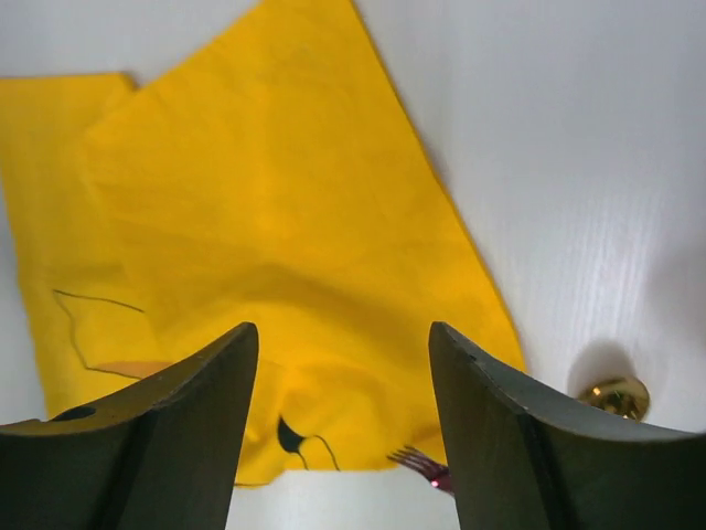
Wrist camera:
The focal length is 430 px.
Question: Which is at less depth: the spot at pixel (42, 351) or the spot at pixel (587, 144)?
Answer: The spot at pixel (587, 144).

Question: Camera distance of the spot at pixel (435, 18) (inches)? No need to be exact.
Answer: 11 inches.

Question: I want to know how far the spot at pixel (372, 321) is from the camera. Report lengths in inches. No need to be exact.
Answer: 13 inches.

